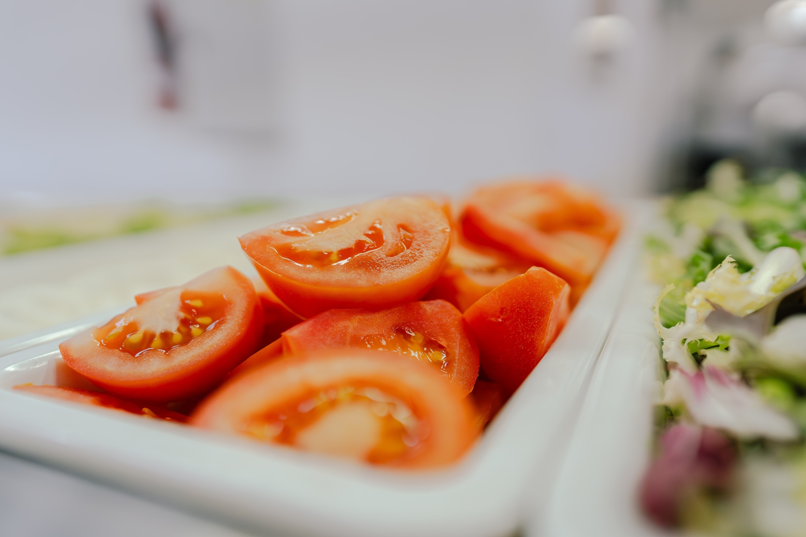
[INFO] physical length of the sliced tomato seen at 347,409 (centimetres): 6.0
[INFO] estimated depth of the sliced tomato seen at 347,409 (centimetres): 14.5
